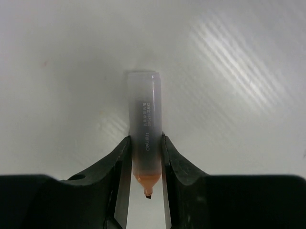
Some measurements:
Within 1.5 in, is the end effector aimed at the marker at column 145, row 124? Write 1 for yes and 0 for no. -> 1
